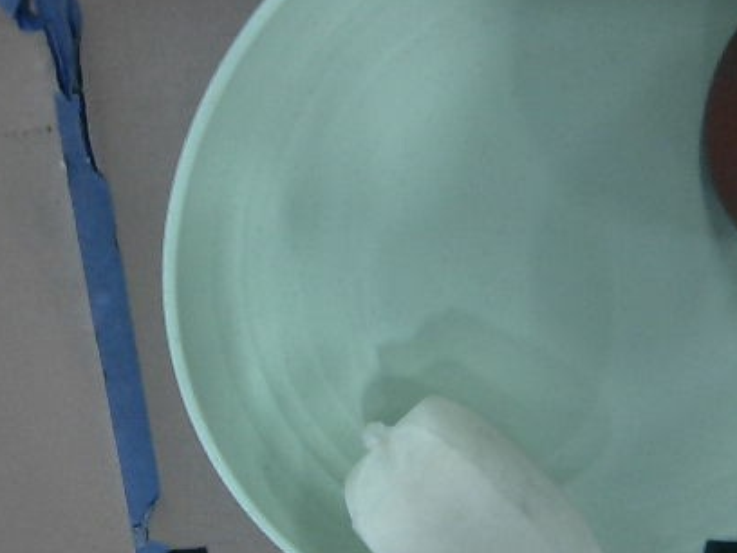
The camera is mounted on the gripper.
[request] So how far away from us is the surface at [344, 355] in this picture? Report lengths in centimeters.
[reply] About 21.4 centimeters from the camera.
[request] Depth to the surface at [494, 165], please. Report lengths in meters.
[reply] That's 0.197 meters.
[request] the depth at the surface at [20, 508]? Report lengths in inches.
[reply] Roughly 9.4 inches.
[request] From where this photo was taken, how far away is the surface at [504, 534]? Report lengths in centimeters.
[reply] Its depth is about 18.4 centimeters.
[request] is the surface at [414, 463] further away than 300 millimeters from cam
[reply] No.
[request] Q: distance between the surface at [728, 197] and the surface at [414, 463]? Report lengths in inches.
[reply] The distance is about 3.6 inches.
